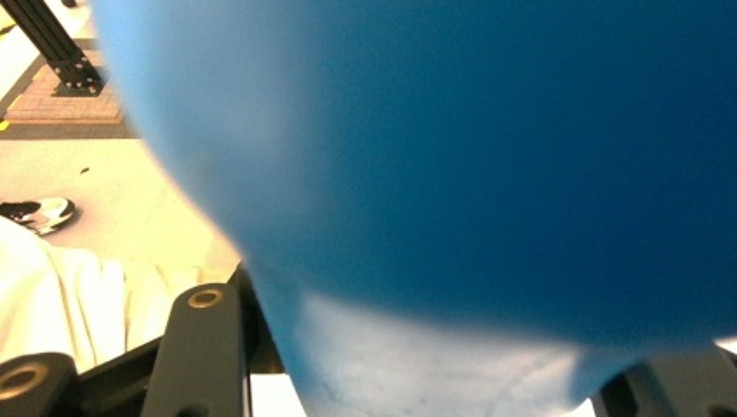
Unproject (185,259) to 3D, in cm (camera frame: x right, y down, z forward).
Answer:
(-59.1, 16.8, 122.1)

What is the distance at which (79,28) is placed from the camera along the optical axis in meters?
2.18

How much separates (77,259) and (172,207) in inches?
40.63

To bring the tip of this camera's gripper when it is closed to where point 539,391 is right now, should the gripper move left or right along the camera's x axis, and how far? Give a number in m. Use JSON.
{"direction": "right", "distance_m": 0.024}

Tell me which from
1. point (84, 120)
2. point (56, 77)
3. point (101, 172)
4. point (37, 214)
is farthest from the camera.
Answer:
point (56, 77)

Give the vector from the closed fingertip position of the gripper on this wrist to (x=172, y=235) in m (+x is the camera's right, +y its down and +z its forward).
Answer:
(-0.671, 0.087, 1.169)

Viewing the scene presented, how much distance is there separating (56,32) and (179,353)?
216.2 cm

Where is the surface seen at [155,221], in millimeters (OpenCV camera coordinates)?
(-741, 48, 1315)

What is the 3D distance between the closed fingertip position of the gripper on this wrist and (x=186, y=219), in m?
1.36

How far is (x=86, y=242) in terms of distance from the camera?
4.126 ft

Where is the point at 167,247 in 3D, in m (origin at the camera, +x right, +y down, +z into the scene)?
(-0.663, 0.132, 1.250)

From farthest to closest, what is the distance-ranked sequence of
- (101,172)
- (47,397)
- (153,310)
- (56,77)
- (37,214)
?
1. (56,77)
2. (101,172)
3. (37,214)
4. (153,310)
5. (47,397)

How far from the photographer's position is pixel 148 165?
4.839ft

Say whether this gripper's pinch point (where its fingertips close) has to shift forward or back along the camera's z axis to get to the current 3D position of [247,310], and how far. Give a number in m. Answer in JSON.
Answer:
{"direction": "back", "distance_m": 0.033}

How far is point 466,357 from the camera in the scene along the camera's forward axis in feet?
0.21

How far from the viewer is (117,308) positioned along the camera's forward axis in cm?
35.8

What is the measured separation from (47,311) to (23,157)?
5.375ft

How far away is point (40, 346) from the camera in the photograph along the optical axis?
304 mm

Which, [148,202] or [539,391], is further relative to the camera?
[148,202]

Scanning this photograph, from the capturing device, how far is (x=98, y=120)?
1.61m

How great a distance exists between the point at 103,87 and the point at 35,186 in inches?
22.91

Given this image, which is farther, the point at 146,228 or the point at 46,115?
the point at 46,115

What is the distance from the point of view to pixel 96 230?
128.9 cm

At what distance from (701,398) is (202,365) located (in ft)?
0.25

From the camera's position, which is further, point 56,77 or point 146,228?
point 56,77

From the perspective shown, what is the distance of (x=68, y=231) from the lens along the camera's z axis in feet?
4.21
